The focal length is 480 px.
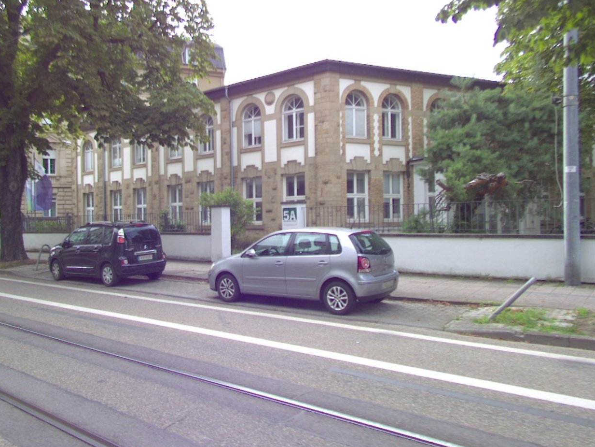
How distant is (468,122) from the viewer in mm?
15930

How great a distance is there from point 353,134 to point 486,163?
7750 mm

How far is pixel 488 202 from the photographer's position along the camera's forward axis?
52.5 feet

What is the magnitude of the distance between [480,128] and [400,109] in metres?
7.40

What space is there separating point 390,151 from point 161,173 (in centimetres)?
1260

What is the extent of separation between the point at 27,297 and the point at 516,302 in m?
9.48

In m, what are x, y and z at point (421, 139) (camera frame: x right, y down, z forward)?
(5.60, -3.75, 23.21)

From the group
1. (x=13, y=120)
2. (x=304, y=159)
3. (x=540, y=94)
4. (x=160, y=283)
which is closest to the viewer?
(x=160, y=283)

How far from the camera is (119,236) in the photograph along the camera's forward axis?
1174 centimetres

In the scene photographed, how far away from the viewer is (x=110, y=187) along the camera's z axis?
1157 inches

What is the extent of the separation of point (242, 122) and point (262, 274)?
51.8ft

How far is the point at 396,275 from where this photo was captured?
28.5 ft

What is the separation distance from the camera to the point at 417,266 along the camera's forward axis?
41.3 feet

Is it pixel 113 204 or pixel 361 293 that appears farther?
pixel 113 204

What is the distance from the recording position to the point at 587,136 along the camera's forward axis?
55.9 feet

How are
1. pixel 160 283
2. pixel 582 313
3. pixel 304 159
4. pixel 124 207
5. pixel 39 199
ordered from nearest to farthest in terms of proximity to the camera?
pixel 582 313, pixel 160 283, pixel 304 159, pixel 39 199, pixel 124 207

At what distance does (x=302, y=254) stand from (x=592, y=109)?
1365 cm

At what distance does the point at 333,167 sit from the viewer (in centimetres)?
2093

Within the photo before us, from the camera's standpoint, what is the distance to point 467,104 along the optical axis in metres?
16.9

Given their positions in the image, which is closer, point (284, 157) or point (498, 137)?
point (498, 137)

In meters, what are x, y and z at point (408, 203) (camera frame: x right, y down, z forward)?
(4.97, -0.92, 22.99)

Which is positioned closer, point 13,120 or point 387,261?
point 387,261

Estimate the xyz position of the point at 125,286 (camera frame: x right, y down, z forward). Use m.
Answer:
(-4.40, 1.57, 11.89)
